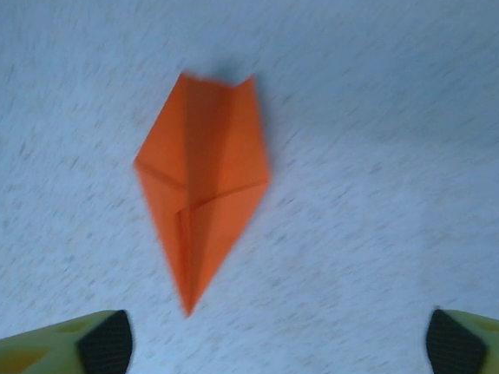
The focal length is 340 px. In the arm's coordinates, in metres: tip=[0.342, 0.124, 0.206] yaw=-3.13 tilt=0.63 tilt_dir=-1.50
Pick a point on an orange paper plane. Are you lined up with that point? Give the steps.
Orange paper plane: at (204, 189)
Going straight down, the gripper lands at: (287, 280)
Offset right in the image ≈ -0.068 m
Offset up in the image ≈ 0.076 m
Image right, in the arm's axes = (cos(yaw), sin(yaw)) = (cos(-3.13), sin(-3.13)) = (-1.000, -0.012)
Image up, in the arm's axes = (-sin(yaw), cos(yaw)) = (0.012, -1.000)
Move = offset right · image right + offset up · image up = -0.068 · (-1.000, -0.012) + 0.076 · (0.012, -1.000) = (0.069, -0.075) m
Goal = tip + move = (0.342, 0.124) + (0.069, -0.075) = (0.411, 0.049) m
Distance to move = √(0.069² + (-0.075)²) = 0.102 m
Lined up (within 0.02 m)? 0.102 ≥ 0.02, so no
